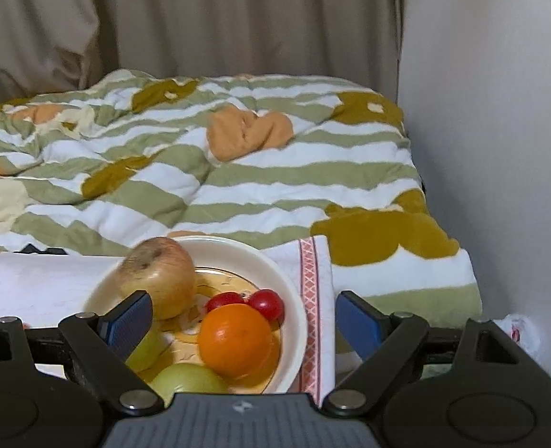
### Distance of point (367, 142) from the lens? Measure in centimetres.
82.3 centimetres.

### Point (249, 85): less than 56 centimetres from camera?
No.

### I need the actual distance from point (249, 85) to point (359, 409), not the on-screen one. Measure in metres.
1.187 metres.

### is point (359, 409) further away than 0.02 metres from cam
Yes.

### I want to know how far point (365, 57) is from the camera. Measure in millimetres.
1262 millimetres.

